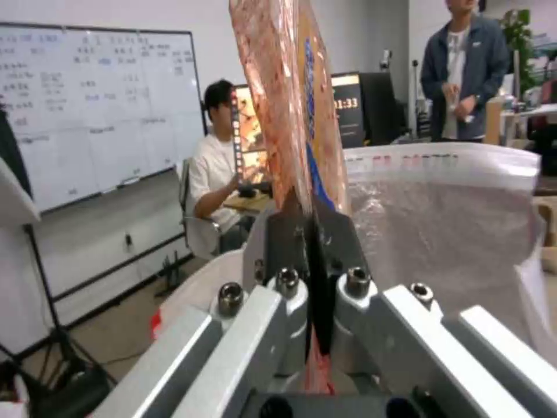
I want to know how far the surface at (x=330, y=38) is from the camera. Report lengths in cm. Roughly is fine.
414 centimeters

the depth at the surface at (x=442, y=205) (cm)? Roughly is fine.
25 centimeters

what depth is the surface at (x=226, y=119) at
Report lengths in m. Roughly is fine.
1.93 meters

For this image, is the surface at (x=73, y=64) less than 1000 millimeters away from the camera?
No

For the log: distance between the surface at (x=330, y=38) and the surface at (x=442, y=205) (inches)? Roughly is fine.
172 inches

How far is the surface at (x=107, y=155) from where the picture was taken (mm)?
2356 millimeters

